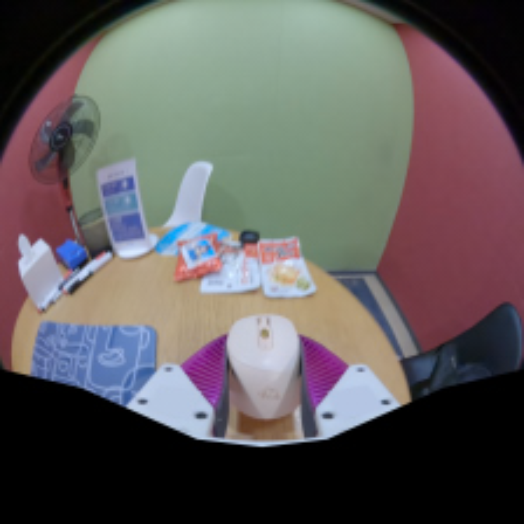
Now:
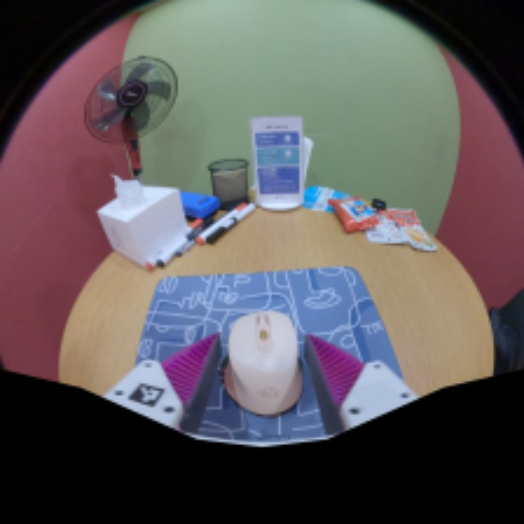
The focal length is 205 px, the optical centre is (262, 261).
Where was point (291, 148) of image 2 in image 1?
[129, 194]
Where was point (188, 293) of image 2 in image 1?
[49, 334]
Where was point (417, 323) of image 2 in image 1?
hidden
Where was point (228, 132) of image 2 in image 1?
[150, 162]
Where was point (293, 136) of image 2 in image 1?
[129, 181]
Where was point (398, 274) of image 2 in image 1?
[214, 338]
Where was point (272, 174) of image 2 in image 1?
[119, 222]
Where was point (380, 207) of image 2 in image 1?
[248, 240]
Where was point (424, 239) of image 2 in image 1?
[298, 279]
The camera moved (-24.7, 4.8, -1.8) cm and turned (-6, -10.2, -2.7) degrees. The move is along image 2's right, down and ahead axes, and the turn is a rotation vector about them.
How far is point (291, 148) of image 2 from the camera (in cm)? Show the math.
Same point in image 1: (129, 194)
Lens distortion: too large to triangulate
Estimated depth: about 35.9 cm
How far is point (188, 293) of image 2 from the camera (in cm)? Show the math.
Same point in image 1: (49, 334)
Lens distortion: too large to triangulate
Estimated depth: about 26.4 cm
